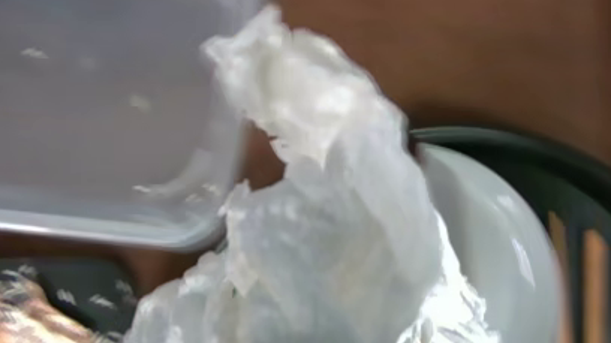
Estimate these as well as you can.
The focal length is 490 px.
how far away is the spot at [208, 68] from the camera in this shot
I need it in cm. 29.5 centimeters
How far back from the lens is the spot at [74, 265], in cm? 28.4 centimeters
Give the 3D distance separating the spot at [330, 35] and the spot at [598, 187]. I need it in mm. 196 millimeters
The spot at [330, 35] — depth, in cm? 31.1 centimeters
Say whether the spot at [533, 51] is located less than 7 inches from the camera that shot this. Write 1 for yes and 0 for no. 0
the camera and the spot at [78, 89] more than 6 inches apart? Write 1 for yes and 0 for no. 1
